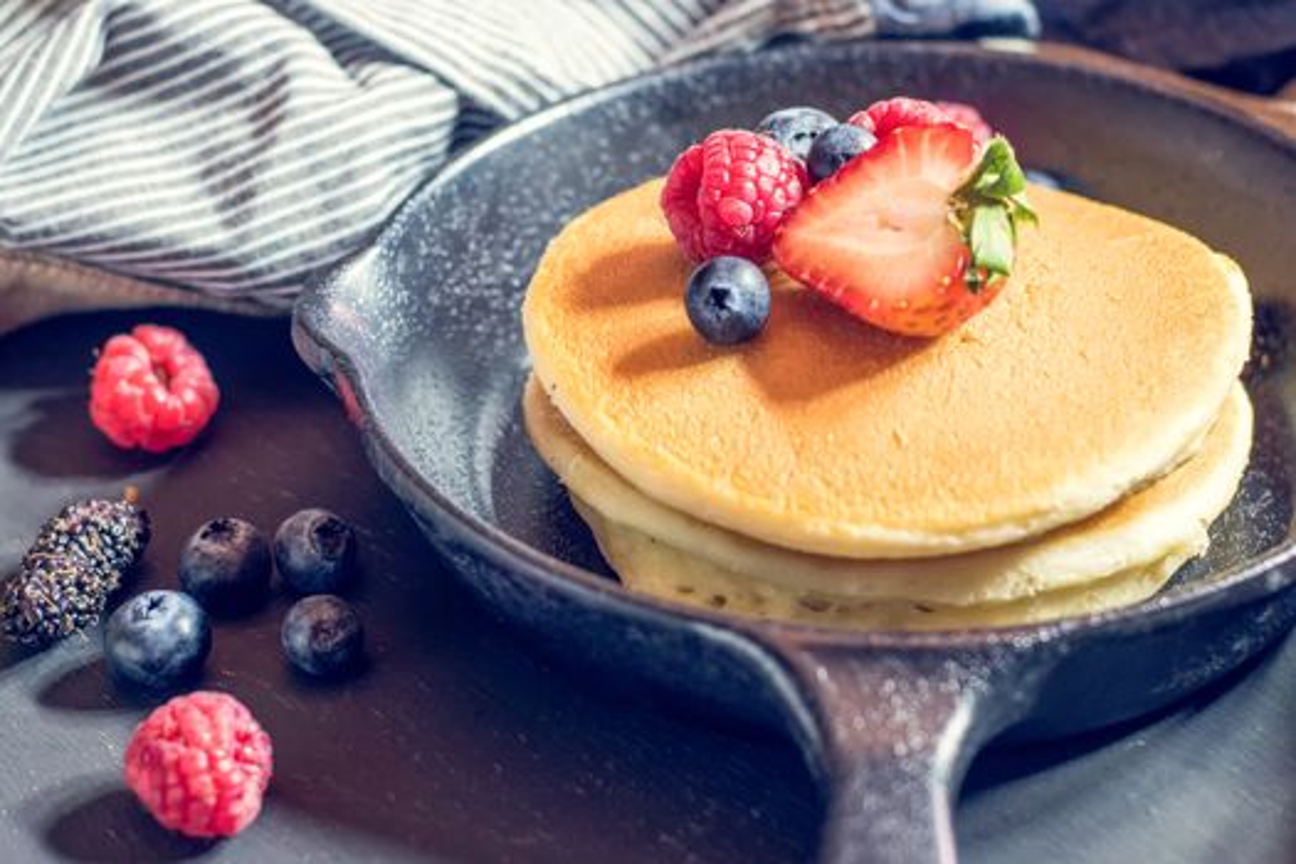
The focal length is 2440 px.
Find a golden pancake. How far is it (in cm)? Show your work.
Pixel: (894, 401)
Edges: (549, 391), (1235, 376)
Size in the image = √((1235 − 549)² + (391 − 376)²) = 686 px
True size ≈ 10.0 cm
Distance from the camera = focal length × true size ÷ size in the image = 2440 × 10.0 ÷ 686 = 35.6 cm
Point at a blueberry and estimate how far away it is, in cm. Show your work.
Pixel: (156, 640)
Edges: (104, 655), (208, 625)
Size in the image = √((208 − 104)² + (655 − 625)²) = 108 px
True size ≈ 1.6 cm
Distance from the camera = focal length × true size ÷ size in the image = 2440 × 1.6 ÷ 108 = 36.1 cm
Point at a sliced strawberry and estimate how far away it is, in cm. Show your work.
Pixel: (909, 230)
Edges: (791, 275), (1023, 183)
Size in the image = √((1023 − 791)² + (275 − 183)²) = 250 px
True size ≈ 3.6 cm
Distance from the camera = focal length × true size ÷ size in the image = 2440 × 3.6 ÷ 250 = 35.1 cm
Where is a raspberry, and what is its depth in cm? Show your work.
Pixel: (201, 766)
Edges: (159, 709), (245, 825)
Size in the image = √((245 − 159)² + (825 − 709)²) = 144 px
True size ≈ 2.0 cm
Distance from the camera = focal length × true size ÷ size in the image = 2440 × 2.0 ÷ 144 = 33.9 cm
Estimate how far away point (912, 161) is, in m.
0.35
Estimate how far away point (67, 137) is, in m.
0.44
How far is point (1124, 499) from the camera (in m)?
0.35
